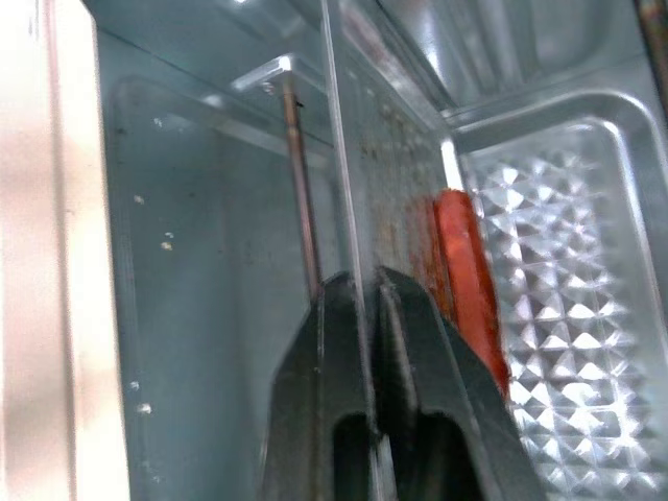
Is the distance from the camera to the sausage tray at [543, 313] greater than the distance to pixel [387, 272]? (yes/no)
Yes.
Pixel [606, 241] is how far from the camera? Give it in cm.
It's roughly 20.6 centimeters from the lens.
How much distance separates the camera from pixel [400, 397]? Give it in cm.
Maybe 6.5 centimeters.
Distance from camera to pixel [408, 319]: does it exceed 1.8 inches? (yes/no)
Yes.
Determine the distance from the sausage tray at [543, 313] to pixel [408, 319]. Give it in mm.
Around 174 millimeters, point to point.
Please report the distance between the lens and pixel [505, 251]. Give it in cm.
22.8 centimeters from the camera.
